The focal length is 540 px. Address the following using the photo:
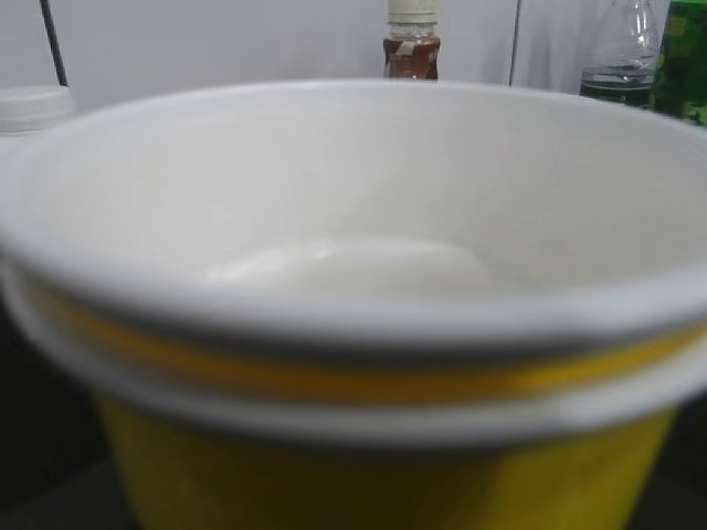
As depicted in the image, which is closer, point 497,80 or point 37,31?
point 37,31

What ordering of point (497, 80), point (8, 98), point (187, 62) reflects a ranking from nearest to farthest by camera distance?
point (8, 98) → point (187, 62) → point (497, 80)

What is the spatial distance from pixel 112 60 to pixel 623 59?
0.38 metres

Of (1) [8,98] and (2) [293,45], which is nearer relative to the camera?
(1) [8,98]

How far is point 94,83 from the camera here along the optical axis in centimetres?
32.9

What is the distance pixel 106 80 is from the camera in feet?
1.09

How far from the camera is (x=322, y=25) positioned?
1.315ft

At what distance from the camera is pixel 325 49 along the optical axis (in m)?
0.41

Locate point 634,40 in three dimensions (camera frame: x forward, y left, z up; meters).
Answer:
(0.448, -0.230, 0.169)

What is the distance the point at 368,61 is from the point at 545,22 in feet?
0.65

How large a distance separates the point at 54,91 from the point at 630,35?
42.7 centimetres

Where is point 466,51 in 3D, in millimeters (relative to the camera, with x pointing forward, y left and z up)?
(473, -98, 169)

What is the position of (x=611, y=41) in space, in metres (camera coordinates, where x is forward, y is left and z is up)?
(0.454, -0.214, 0.170)

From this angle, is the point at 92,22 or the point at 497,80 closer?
the point at 92,22

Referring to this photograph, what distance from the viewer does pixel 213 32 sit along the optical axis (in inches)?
14.07

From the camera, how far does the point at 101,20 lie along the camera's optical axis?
1.040 ft

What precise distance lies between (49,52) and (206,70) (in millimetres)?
92

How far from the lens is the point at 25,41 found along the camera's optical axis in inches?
11.88

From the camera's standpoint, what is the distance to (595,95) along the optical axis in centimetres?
44.3

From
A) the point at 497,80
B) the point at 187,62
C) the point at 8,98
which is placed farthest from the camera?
the point at 497,80

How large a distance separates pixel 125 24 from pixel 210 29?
53 millimetres

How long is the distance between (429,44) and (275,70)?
4.47 inches

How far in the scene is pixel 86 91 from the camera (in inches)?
12.89
